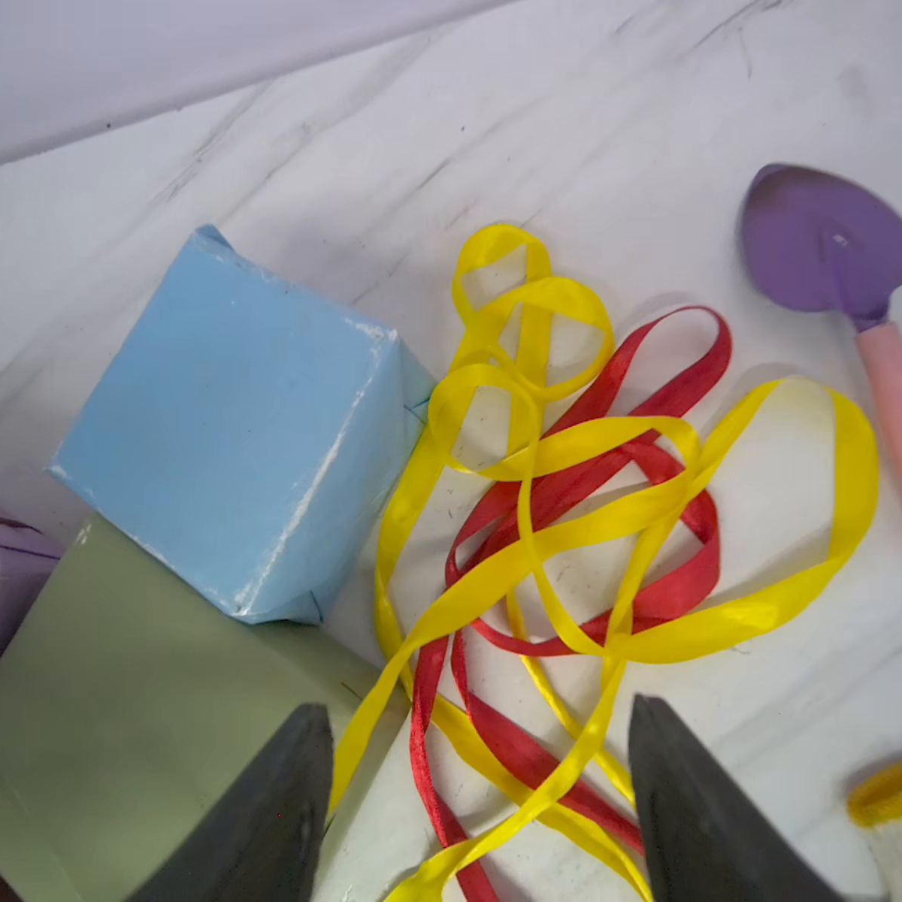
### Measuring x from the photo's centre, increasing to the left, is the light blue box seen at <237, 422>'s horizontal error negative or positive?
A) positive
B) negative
A

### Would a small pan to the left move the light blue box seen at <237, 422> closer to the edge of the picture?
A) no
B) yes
A

